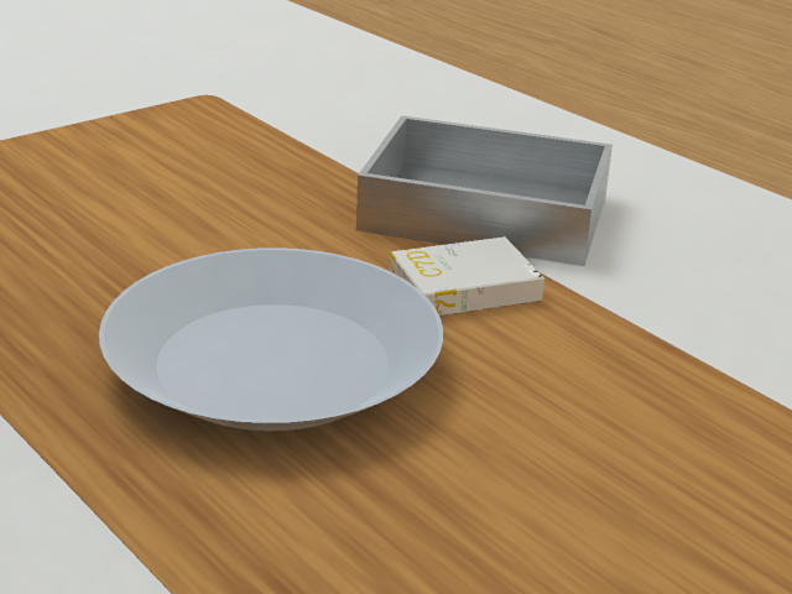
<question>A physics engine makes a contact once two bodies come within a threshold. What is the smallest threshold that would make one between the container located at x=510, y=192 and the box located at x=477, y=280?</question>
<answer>0.7 centimeters</answer>
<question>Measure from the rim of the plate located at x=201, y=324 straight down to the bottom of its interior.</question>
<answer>1.9 centimeters</answer>
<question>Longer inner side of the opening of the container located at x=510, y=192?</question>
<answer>11.9 centimeters</answer>
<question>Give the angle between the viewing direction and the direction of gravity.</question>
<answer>61°</answer>
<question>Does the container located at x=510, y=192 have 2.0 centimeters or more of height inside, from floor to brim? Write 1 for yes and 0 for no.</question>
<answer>1</answer>
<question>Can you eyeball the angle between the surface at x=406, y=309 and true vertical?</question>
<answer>49°</answer>
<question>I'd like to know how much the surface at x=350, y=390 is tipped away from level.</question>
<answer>0°</answer>
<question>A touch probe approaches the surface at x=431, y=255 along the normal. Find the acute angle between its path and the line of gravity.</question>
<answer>0°</answer>
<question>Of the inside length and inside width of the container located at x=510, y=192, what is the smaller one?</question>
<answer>8.6 centimeters</answer>
